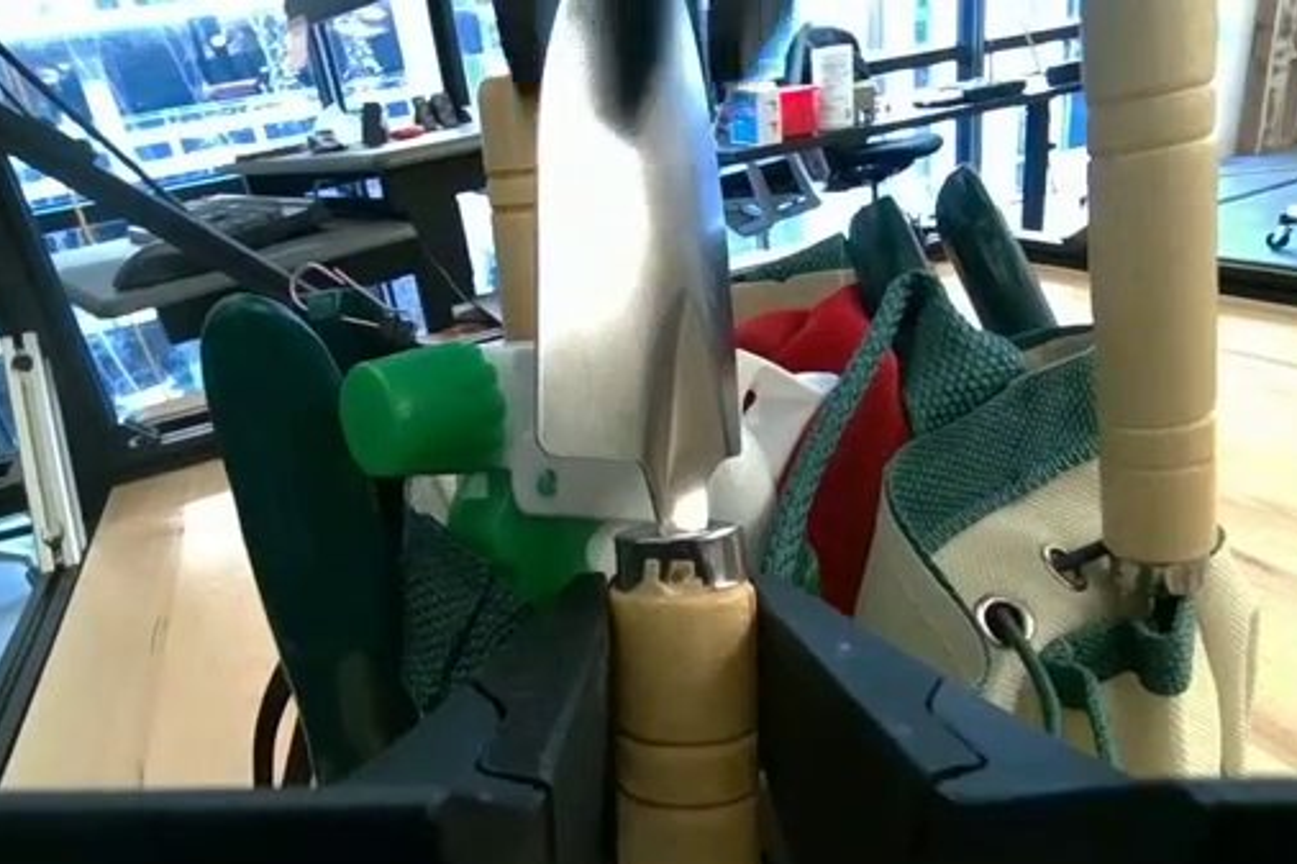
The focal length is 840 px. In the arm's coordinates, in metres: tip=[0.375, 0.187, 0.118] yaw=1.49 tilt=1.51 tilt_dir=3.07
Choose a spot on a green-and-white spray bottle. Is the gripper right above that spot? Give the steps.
Green-and-white spray bottle: pixel (447, 421)
Going straight down, the gripper lands at: (692, 602)
Offset right in the picture ≈ -0.027 m
Offset up in the picture ≈ 0.009 m
Picture right, in the arm's axes = (cos(yaw), sin(yaw)) = (cos(1.49), sin(1.49)) = (0.081, 0.997)
Picture up, in the arm's axes = (-sin(yaw), cos(yaw)) = (-0.997, 0.081)
Move = offset right × picture right + offset up × picture up = -0.027 × (0.081, 0.997) + 0.009 × (-0.997, 0.081) = (-0.011, -0.026) m
Goal = tip + move = (0.375, 0.187) + (-0.011, -0.026) = (0.364, 0.161) m
Distance to move = √((-0.011)² + (-0.026)²) = 0.028 m
Lined up (within 0.02 m)? 0.028 ≥ 0.02, so no
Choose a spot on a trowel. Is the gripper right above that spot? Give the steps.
Trowel: pixel (634, 283)
Going straight down, the gripper lands at: (692, 602)
Offset right in the picture ≈ 0.001 m
Offset up in the picture ≈ 0.010 m
Picture right, in the arm's axes = (cos(yaw), sin(yaw)) = (cos(1.49), sin(1.49)) = (0.081, 0.997)
Picture up, in the arm's axes = (-sin(yaw), cos(yaw)) = (-0.997, 0.081)
Move = offset right × picture right + offset up × picture up = 0.001 × (0.081, 0.997) + 0.010 × (-0.997, 0.081) = (-0.010, 0.002) m
Goal = tip + move = (0.375, 0.187) + (-0.010, 0.002) = (0.365, 0.189) m
Distance to move = √((-0.010)² + 0.002²) = 0.010 m
Lined up (within 0.02 m)? 0.010 < 0.02, so yes
